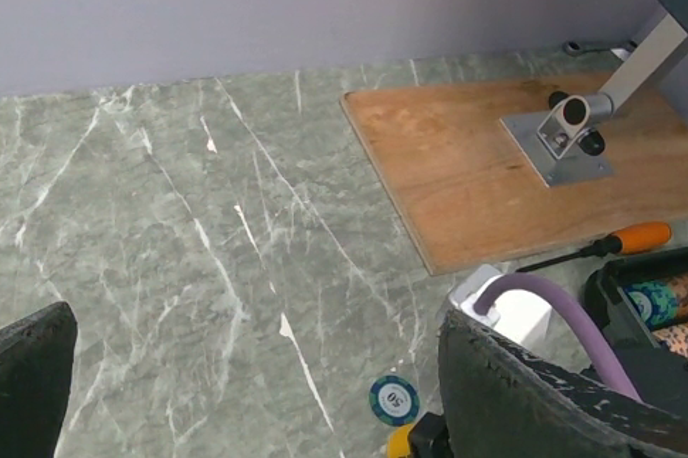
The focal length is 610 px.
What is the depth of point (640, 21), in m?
0.83
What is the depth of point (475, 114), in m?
0.67
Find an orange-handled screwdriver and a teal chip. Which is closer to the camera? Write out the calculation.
Orange-handled screwdriver: at (643, 236), depth: about 60.6 cm
Teal chip: at (393, 392), depth: about 47.5 cm
Depths: 47.5 < 60.6
Closer: teal chip
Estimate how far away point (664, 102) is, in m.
0.77
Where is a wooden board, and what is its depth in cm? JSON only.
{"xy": [480, 210], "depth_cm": 59.3}
